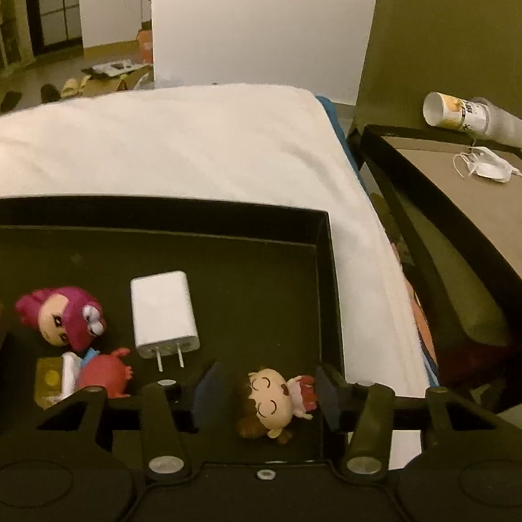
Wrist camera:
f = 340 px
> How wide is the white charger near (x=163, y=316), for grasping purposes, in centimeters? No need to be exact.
4 cm.
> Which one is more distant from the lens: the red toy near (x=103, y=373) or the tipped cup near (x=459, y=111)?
The tipped cup.
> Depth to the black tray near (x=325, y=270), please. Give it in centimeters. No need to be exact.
23 cm.
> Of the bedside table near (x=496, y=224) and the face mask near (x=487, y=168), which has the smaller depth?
The bedside table.
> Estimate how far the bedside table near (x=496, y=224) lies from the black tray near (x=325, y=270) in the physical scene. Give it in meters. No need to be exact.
0.28 m.
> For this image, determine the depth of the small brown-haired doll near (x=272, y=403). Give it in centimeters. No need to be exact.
15 cm.
